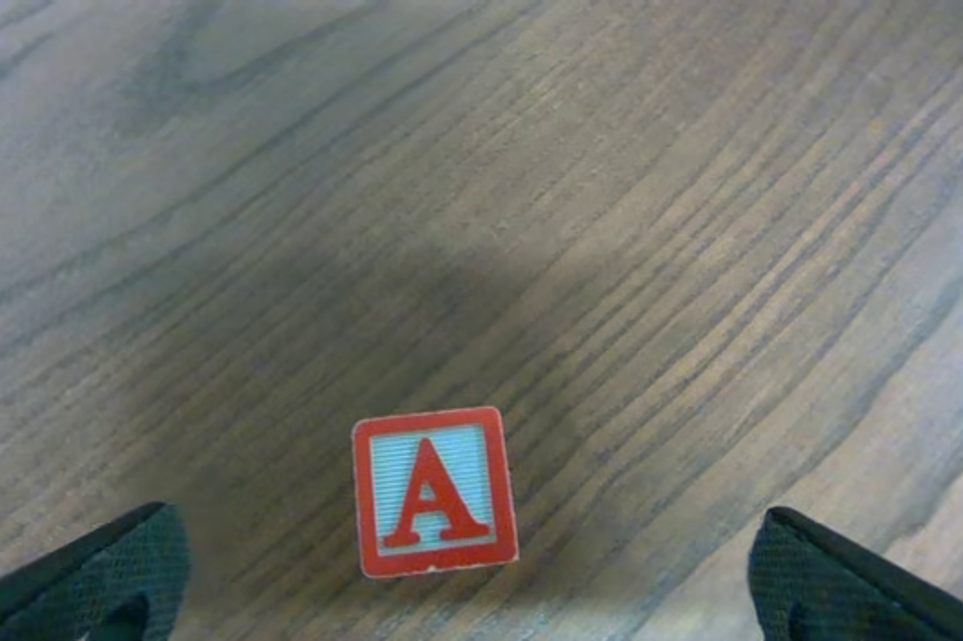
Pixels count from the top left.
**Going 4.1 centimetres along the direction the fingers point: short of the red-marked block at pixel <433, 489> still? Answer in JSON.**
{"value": false}

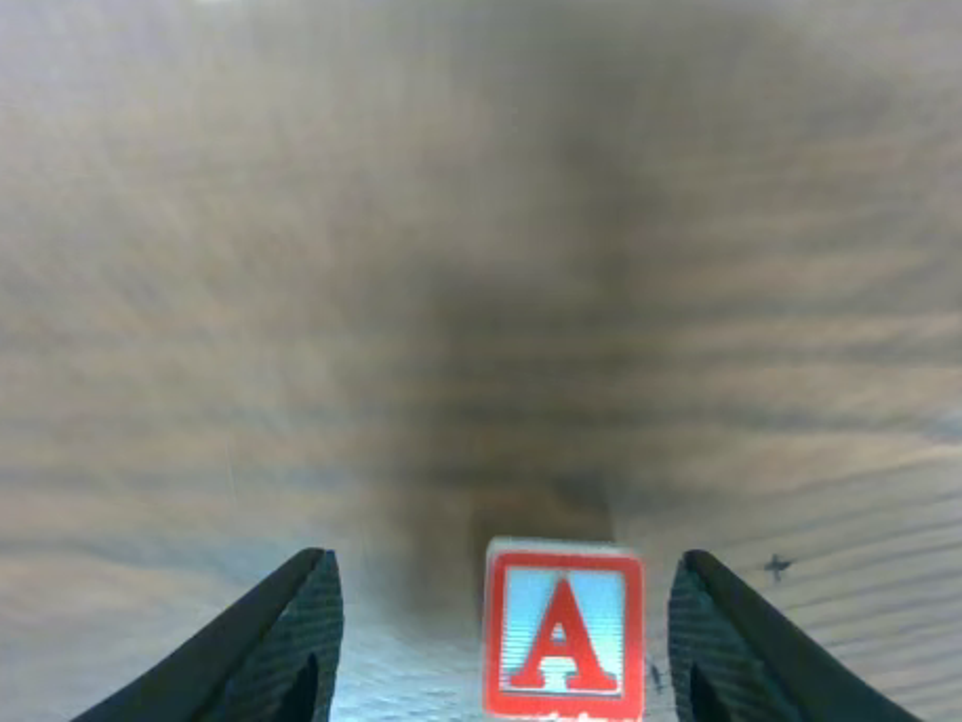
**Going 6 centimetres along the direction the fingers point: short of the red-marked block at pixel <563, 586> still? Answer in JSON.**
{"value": false}

